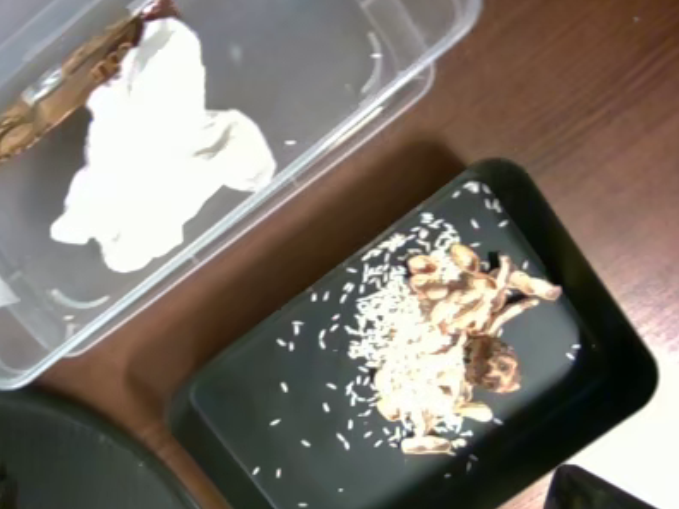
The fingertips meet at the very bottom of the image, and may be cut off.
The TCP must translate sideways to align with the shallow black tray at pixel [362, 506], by 0.059 meters right.
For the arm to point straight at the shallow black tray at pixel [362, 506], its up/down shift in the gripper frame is 0.231 meters down.
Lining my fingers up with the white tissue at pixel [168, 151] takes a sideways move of 0.066 meters left.
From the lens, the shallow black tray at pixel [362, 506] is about 0.391 meters away.
